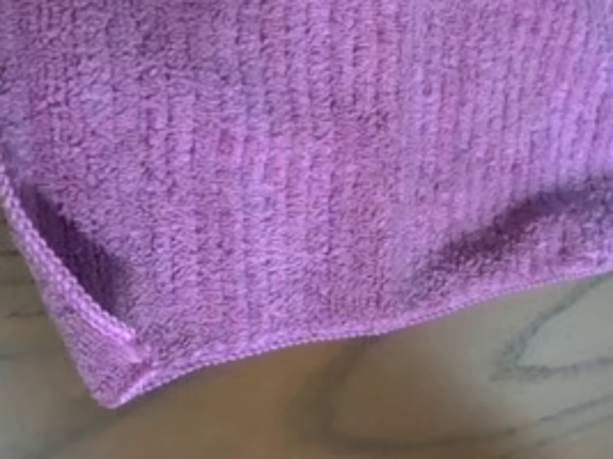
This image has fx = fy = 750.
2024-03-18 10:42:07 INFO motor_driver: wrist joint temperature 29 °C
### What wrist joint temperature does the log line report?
29 °C

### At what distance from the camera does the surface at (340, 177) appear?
22.3 centimeters

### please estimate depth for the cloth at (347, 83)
21.6 centimeters

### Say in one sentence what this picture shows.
The picture shows a close-up of a purple textured cloth with a stitched border lying on a wood-grain surface.

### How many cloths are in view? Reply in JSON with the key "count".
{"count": 1}

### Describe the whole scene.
A purple, fuzzy cloth with a ribbed texture and a stitched edge lies on a brown wood-grain surface. Its lower left corner is folded up, and part of the right side is slightly raised. The cloth fills most of the view, with the surface showing along the bottom and left.

